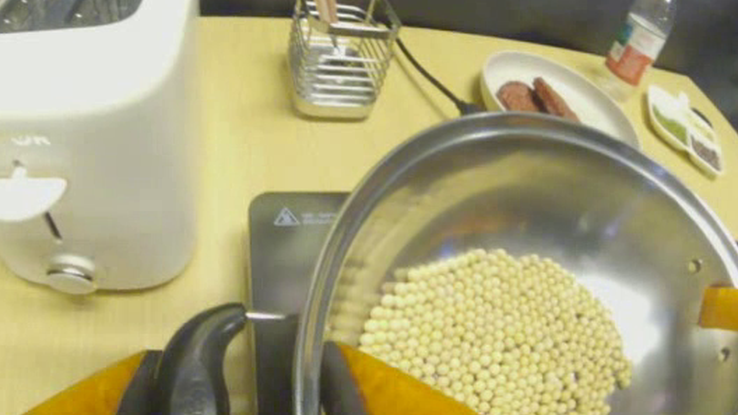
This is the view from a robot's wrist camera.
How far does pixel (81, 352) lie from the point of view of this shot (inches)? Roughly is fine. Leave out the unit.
9
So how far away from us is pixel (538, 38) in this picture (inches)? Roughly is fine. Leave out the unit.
25
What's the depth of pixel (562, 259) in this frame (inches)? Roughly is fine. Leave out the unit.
11
